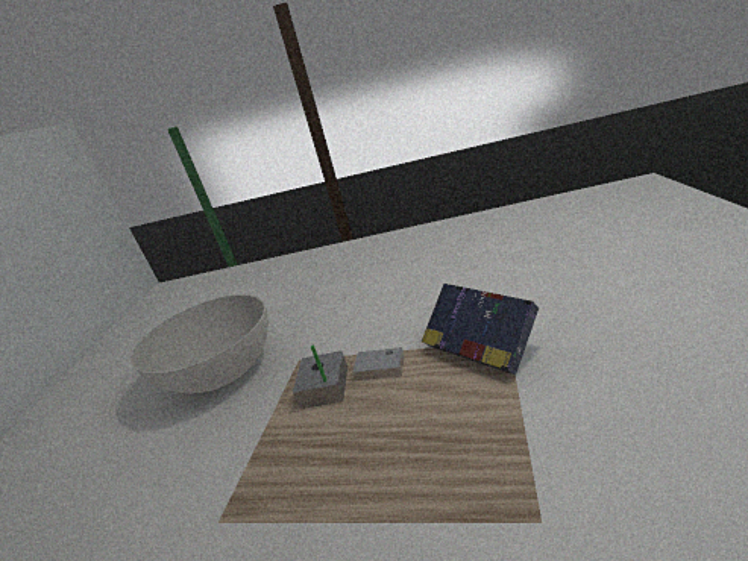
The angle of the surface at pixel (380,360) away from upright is 89 deg.
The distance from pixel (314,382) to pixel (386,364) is 4 inches.
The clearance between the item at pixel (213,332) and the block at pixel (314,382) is 3 inches.
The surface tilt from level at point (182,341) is 60 deg.
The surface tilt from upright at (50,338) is 0 deg.
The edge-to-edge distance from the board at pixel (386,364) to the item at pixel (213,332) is 6 inches.
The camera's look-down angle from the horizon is 26 deg.
